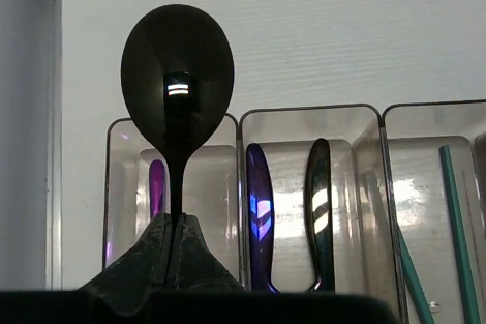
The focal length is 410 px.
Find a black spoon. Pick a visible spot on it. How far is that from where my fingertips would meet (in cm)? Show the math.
Where the fingertips would meet: at (177, 224), depth ≈ 14.9 cm
Black spoon: at (177, 65), depth ≈ 13.5 cm
Ahead = object depth − fingertip depth = 13.5 − 14.9 = -1.4 cm
Right of the fingertips ≈ 0.1 cm
Down from the fingertips ≈ -5.4 cm
Distance = √(ahead² + right² + down²) = √((-1.4)² + 0.1² + (-5.4)²) = 5.6 cm
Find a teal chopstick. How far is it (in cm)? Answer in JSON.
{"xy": [469, 299], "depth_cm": 24.9}
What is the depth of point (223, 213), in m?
0.284
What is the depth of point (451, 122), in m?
0.250
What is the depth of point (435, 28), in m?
0.293
